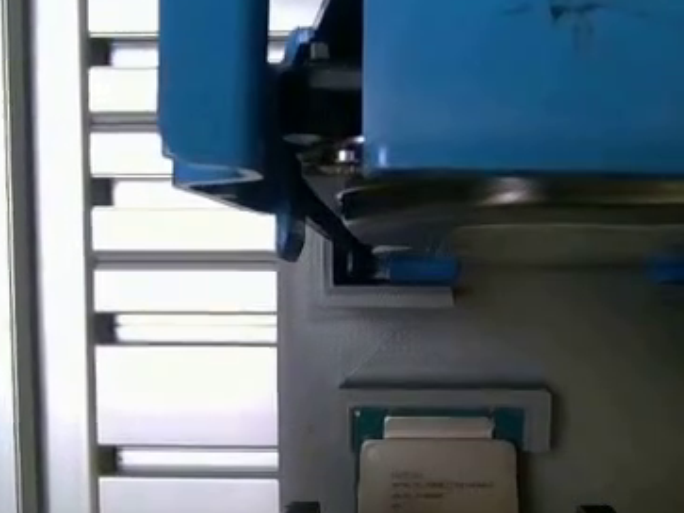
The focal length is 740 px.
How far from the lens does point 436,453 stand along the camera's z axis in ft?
0.61

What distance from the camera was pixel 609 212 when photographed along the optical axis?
6.6 cm

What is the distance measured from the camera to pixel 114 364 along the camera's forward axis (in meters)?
0.22

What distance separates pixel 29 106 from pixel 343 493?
0.14 m

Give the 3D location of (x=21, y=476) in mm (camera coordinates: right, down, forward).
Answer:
(-93, 64, 216)

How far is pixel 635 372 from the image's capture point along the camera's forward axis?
0.20 m

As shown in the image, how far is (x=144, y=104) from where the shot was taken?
0.22 m

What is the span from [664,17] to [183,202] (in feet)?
0.58

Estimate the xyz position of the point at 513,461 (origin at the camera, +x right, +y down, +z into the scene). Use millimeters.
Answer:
(44, 53, 186)

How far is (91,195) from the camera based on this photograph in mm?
219

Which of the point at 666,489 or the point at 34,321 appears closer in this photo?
the point at 666,489

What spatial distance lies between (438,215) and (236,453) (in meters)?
0.16

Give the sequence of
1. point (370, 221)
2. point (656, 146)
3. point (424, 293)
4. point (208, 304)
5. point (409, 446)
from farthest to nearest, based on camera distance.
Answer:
point (208, 304), point (409, 446), point (424, 293), point (370, 221), point (656, 146)

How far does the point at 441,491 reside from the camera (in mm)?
187

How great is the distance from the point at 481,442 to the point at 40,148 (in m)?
0.15

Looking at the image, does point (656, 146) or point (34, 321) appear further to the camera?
point (34, 321)

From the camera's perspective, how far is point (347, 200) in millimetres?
75
